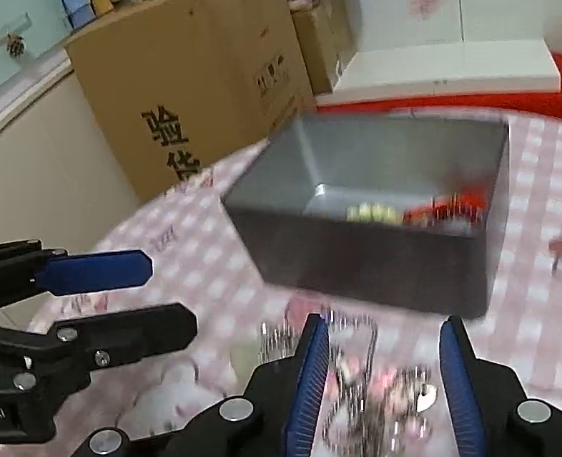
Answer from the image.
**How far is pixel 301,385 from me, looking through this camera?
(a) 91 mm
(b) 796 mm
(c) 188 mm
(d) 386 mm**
(a) 91 mm

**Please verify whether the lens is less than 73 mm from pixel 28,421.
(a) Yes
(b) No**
(b) No

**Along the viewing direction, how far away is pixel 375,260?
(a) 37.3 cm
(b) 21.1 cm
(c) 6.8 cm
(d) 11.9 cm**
(b) 21.1 cm

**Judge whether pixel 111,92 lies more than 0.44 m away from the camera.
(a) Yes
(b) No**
(a) Yes

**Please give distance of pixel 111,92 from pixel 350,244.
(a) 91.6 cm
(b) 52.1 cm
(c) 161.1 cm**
(a) 91.6 cm

